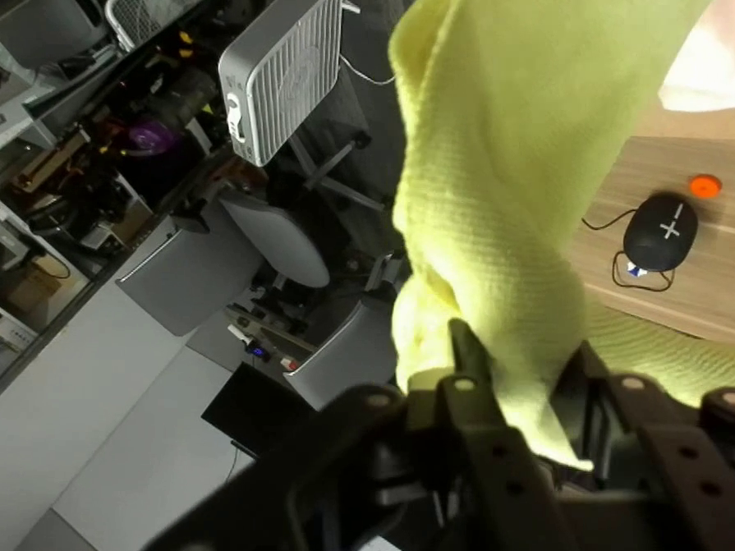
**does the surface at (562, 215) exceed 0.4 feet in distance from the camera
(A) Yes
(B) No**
A

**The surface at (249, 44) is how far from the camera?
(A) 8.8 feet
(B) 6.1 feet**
B

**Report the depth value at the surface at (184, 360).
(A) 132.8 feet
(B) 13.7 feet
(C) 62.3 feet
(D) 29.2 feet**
B

